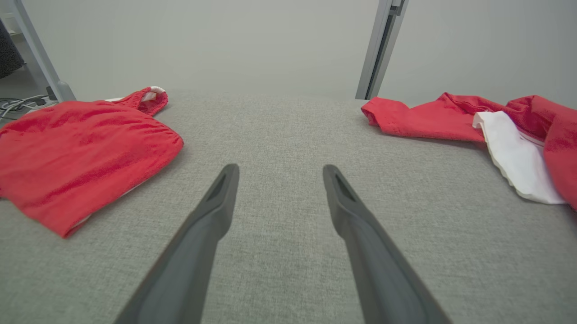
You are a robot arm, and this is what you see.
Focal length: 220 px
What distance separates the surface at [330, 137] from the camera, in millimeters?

263

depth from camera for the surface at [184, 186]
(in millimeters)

198

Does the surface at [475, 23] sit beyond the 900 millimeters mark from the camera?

No.

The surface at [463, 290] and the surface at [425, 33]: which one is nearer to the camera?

surface at [463, 290]

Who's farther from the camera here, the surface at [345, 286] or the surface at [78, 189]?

surface at [78, 189]

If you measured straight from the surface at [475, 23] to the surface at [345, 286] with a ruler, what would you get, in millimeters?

703

